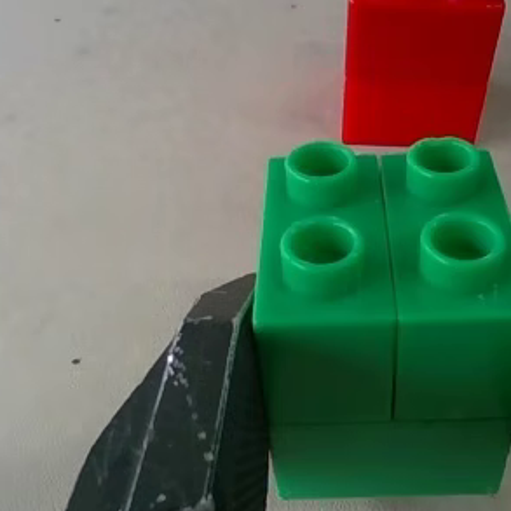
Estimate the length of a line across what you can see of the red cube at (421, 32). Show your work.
Actual size ≈ 3.1 cm
Edges: (348, 29), (499, 36)
Apparent size = sqrt((499 - 348)^2 + (36 - 29)^2) = 151 px
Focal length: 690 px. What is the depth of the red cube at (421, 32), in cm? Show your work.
Distance from the camera = focal length * actual size / apparent size = 690 * 3.1 / 151 = 14.2 cm
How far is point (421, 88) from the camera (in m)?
0.152
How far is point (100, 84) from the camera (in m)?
0.170
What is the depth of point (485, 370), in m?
0.082
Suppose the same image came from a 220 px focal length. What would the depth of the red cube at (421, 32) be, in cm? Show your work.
Distance from the camera = focal length * actual size / apparent size = 220 * 3.1 / 151 = 4.5 cm
